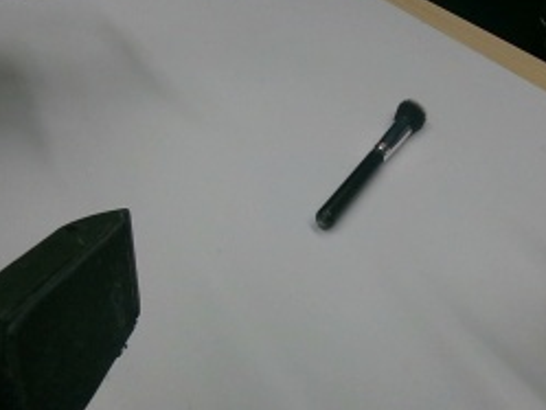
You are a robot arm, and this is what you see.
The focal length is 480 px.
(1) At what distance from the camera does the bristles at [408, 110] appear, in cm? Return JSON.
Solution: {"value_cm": 34.9}
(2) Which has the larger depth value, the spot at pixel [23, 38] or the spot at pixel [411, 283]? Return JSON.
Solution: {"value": "spot at pixel [23, 38]"}
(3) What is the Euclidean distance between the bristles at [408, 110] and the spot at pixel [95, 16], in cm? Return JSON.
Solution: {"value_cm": 31.7}
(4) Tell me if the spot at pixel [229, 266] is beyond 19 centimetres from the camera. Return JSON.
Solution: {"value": true}
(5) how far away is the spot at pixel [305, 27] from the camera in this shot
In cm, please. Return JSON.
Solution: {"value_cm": 48.2}
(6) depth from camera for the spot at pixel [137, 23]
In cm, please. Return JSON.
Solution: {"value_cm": 46.5}
